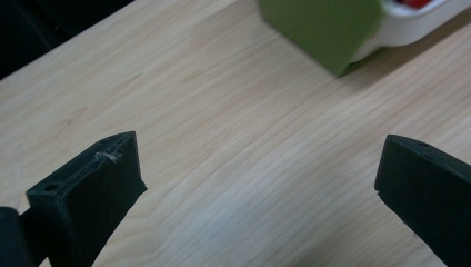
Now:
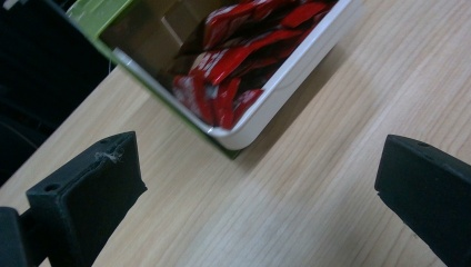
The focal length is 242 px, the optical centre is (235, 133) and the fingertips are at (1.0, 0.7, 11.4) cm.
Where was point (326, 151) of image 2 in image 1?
[460, 88]
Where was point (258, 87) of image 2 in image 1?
out of view
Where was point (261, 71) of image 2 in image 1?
out of view
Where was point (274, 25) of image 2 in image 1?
out of view
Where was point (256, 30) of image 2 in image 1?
out of view
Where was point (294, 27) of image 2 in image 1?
out of view
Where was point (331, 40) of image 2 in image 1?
out of view
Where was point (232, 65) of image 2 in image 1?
out of view
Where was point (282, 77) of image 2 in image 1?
out of view
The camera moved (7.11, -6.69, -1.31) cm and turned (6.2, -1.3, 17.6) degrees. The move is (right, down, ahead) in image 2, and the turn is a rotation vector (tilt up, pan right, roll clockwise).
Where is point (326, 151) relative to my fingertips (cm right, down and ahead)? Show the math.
In image 1: (460, 88)
Lens distortion: small
Corrected for the turn = (460, 88) rotated by (-6.2, 1.3, -17.6) degrees = (443, 48)
Disparity in x = 443 - 326 = 117 px
Pixels from centre = 443 - 235 = 208 px
Depth = (focal length × move right - pixels from centre × move ahead) / disparity = (242 × 7.11 - 208 × (-1.31)) / 117 = (1720.62 - (-272.48)) / 117 = 1993.1 / 117 = 17.0 cm
Right of the camera = (x - centre x) × depth / focal length = (326 - 235) × 17.0 / 242 = 6.4 cm
Down from the camera = (y - centre y) × depth / focal length = (151 - 133) × 17.0 / 242 = 1.3 cm
From the fingertips = (right, down, depth) - fingertips = (6.4, 1.3, 17.0) - (1.0, 0.7, 11.4) = (5.4, 0.6, 5.6) cm
If I closed now, would that point be between the fingertips? no
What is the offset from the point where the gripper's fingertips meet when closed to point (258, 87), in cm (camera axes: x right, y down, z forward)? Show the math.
In image 1: out of view, so can't triangulate
Estimated depth ≈ 13.9 cm
Right of the camera = (x - centre x) × depth / focal length = (258 - 235) × 13.9 / 242 = 1.3 cm
Down from the camera = (y - centre y) × depth / focal length = (87 - 133) × 13.9 / 242 = -2.6 cm
From the fingertips = (right, down, depth) - fingertips = (1.3, -2.6, 13.9) - (1.0, 0.7, 11.4) = (0.3, -3.3, 2.5) cm
If I closed now, would that point be between the fingertips? no
